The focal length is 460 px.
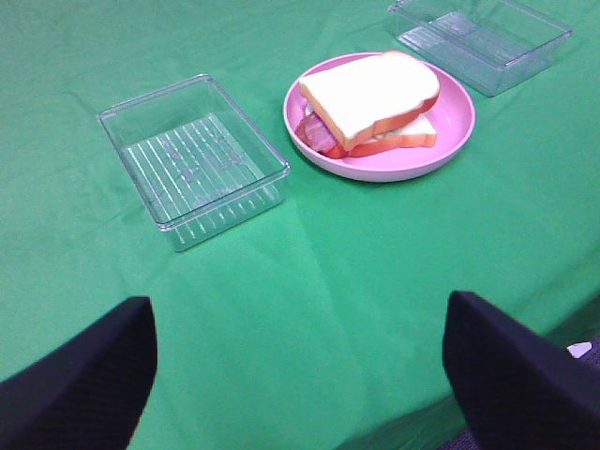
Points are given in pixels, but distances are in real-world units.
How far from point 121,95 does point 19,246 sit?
23.9 cm

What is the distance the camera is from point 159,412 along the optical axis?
34.5 centimetres

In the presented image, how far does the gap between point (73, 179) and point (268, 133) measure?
21.9 centimetres

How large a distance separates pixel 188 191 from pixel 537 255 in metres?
0.342

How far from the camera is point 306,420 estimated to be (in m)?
0.338

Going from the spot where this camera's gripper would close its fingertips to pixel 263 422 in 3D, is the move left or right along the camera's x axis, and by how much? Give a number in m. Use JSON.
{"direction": "left", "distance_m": 0.025}

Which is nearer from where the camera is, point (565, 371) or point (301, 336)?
point (565, 371)

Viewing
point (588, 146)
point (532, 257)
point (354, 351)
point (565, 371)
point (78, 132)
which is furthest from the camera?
point (78, 132)

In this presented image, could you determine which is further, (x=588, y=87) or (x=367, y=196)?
(x=588, y=87)

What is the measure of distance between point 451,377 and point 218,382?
0.277 metres

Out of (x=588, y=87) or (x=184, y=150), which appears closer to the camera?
(x=184, y=150)

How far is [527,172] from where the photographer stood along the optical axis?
0.489 m

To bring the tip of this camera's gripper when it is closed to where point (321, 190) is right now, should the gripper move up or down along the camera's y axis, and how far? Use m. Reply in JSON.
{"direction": "up", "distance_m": 0.046}

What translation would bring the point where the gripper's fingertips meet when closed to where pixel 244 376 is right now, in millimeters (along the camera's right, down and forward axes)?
(-42, 101, 239)

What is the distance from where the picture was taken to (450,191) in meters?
0.474

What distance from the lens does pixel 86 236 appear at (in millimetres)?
453

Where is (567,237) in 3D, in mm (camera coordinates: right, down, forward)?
(251, 31, 435)

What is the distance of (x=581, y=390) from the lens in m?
0.074

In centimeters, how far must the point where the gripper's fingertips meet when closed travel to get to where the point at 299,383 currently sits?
25.7

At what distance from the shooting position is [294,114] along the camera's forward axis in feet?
1.758

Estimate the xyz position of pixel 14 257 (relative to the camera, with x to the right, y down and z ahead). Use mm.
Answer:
(-267, 50, 440)

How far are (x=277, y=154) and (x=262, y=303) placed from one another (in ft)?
0.471

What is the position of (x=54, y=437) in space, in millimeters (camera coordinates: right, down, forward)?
(-38, 36, 73)

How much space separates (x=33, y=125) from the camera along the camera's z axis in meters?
0.567

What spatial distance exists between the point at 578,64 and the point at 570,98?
80mm

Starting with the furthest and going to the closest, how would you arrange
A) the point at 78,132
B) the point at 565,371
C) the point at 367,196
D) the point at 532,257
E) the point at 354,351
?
the point at 78,132, the point at 367,196, the point at 532,257, the point at 354,351, the point at 565,371

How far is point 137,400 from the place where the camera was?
108mm
